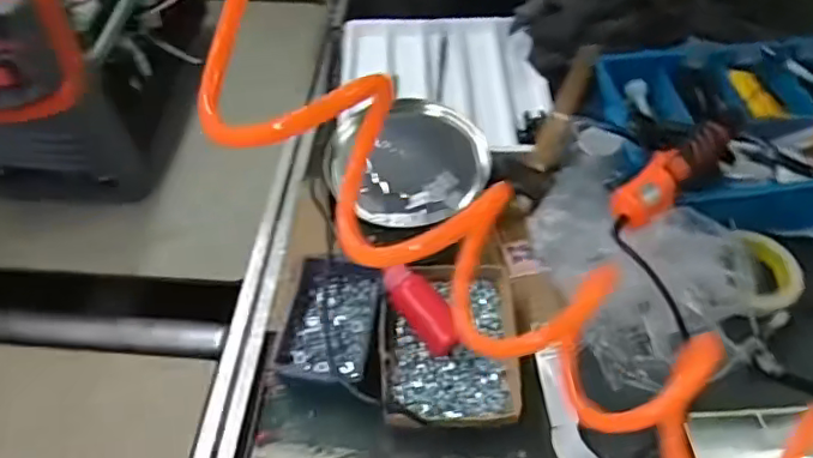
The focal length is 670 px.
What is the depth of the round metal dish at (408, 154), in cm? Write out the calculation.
Endpoints: (324, 163), (491, 163)
Real size ≈ 19.7 cm
Apparent size = 491 - 324 = 167 px
Depth = focal length × real size / apparent size = 670 × 19.7 / 167 = 79.0 cm
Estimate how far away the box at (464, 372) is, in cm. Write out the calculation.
Endpoints: (449, 265), (449, 427)
Real size ≈ 16.9 cm
Apparent size = 427 - 265 = 162 px
Depth = focal length × real size / apparent size = 670 × 16.9 / 162 = 69.9 cm
